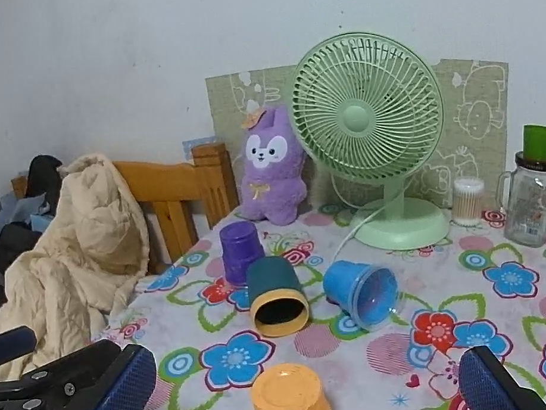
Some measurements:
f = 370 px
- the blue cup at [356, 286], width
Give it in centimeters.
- 9.2 centimeters
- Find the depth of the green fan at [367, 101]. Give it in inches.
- 17.1 inches
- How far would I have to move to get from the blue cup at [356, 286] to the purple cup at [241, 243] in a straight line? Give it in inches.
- 7.3 inches
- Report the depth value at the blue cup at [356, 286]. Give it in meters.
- 0.387 meters
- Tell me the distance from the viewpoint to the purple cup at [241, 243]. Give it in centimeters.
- 49.5 centimeters
